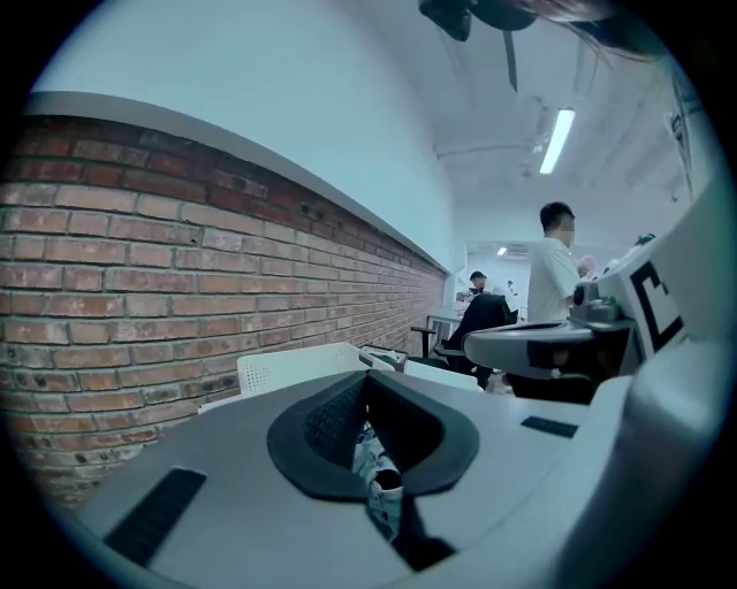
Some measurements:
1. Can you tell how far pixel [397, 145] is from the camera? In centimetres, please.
Approximately 85.3 cm.
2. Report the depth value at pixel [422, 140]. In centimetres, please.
Maybe 123.8 cm.
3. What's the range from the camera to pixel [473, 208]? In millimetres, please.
It's roughly 2902 mm from the lens.
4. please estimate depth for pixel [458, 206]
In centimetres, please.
Estimated at 302.6 cm.
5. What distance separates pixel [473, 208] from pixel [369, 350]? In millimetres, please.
I get 3582 mm.
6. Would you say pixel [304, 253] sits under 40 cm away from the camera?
No.
